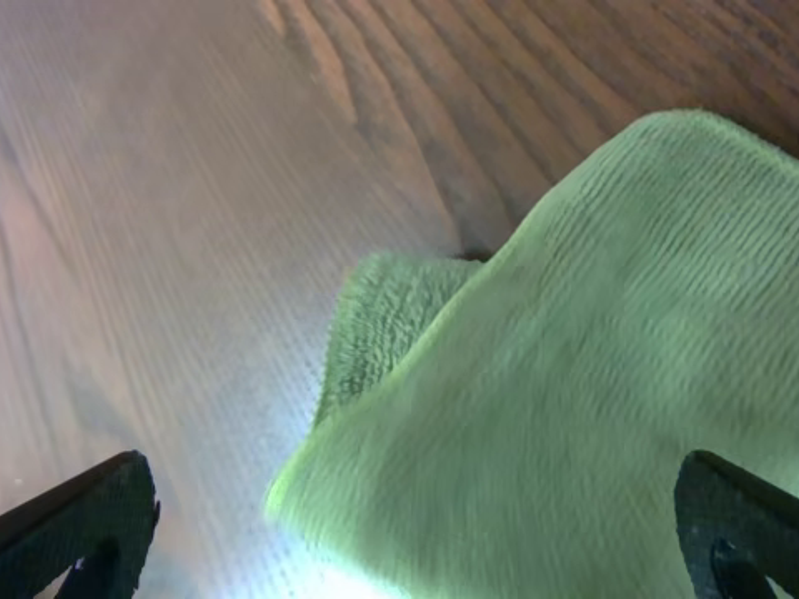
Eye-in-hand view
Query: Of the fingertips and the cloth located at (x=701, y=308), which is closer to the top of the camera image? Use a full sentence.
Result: The cloth located at (x=701, y=308) is closer to the top edge than the fingertips.
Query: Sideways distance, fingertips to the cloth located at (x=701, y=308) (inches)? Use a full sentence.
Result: The lateral move that lines the hand up with the cloth located at (x=701, y=308) is 2.8 inches to the right.
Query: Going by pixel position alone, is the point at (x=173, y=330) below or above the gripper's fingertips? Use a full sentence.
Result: The point at (x=173, y=330) appears above the gripper's fingertips in the photo.
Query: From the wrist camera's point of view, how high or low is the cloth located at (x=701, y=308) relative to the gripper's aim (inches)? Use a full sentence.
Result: Looking through the wrist camera, the vertical separation between the gripper's forward line and the cloth located at (x=701, y=308) is 0.6 inches up.
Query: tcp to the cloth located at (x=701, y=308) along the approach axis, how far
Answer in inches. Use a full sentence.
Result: Depth-wise, along the approach, the cloth located at (x=701, y=308) lies in front of the fingers by 1.9 inches.
